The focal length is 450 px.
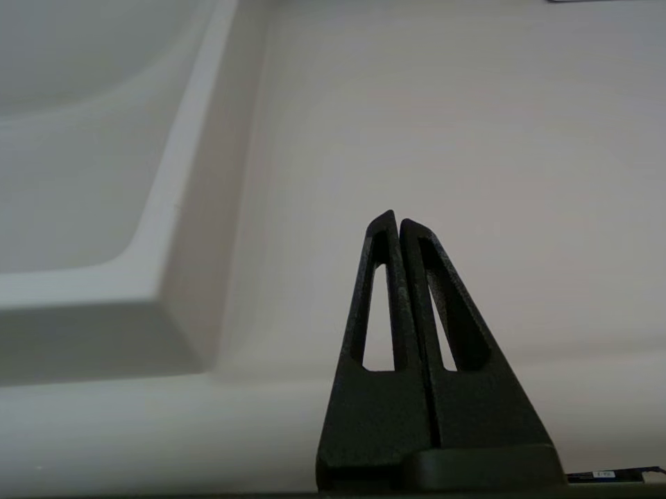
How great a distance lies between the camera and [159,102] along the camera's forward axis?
393mm

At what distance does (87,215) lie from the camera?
318mm

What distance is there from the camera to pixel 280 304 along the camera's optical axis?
0.753 feet

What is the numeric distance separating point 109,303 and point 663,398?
21.7 cm

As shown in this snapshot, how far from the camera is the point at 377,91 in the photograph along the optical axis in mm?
345

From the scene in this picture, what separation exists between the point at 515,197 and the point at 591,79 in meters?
0.15

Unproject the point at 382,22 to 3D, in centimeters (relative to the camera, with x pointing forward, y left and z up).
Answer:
(41.4, -4.7, 21.2)

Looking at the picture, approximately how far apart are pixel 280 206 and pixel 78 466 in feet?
0.53

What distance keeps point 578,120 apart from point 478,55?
110 mm

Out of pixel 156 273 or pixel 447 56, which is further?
pixel 447 56

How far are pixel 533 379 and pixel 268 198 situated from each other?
181mm

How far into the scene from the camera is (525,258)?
0.23m

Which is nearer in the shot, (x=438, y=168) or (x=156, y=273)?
(x=156, y=273)

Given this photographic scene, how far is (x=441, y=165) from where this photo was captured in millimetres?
285

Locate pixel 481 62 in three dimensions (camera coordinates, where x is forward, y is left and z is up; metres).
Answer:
(0.358, -0.122, 0.154)

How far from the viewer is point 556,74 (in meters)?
0.34

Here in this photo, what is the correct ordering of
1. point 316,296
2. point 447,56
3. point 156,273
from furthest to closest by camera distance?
point 447,56, point 316,296, point 156,273

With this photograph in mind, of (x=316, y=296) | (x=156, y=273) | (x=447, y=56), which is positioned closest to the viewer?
(x=156, y=273)

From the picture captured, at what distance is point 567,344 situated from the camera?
19.9 cm

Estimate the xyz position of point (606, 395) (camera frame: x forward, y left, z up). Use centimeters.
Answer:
(17.2, -11.1, -5.9)

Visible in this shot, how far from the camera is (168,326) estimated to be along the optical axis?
0.17 m

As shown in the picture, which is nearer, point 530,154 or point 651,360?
point 651,360

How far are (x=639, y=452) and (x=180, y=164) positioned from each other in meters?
0.23
